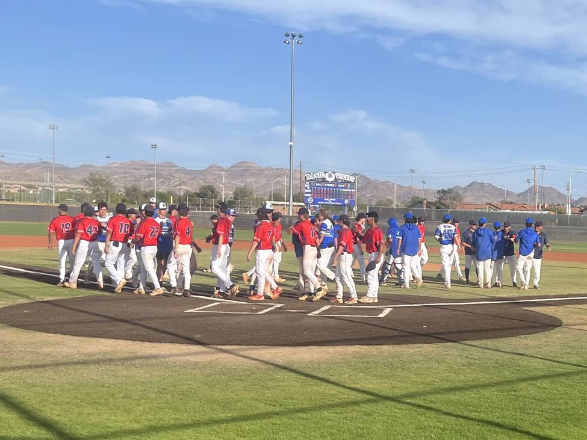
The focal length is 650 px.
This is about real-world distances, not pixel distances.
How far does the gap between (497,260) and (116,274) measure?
34.1 ft

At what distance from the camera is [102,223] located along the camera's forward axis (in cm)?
1584

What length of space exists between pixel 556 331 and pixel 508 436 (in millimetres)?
5881

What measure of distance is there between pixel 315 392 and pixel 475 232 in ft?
40.8

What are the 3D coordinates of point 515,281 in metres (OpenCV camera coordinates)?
(6.51, 1.82, 19.14)

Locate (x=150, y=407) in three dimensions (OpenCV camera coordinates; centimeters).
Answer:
(-130, 170, 583)

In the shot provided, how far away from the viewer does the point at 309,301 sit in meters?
14.0

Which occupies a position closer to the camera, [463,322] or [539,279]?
[463,322]

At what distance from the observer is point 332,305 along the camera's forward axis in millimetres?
13405

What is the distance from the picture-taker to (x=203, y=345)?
28.6 feet

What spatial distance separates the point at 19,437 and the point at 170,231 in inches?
400

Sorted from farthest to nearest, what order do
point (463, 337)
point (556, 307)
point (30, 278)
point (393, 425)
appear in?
point (30, 278) > point (556, 307) > point (463, 337) > point (393, 425)

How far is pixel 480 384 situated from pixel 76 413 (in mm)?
4163

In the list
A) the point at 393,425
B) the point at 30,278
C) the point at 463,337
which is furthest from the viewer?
the point at 30,278

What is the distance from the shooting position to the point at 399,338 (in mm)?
9652

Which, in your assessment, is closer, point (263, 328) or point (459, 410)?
point (459, 410)

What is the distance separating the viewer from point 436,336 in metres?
9.95

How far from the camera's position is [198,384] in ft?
22.1

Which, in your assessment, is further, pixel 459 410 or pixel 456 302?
pixel 456 302

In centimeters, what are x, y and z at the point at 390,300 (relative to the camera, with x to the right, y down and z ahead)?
(214, 178, 1434)

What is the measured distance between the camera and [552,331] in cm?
1060

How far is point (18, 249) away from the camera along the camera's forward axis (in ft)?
87.2

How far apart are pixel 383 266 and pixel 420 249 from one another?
1.13 metres
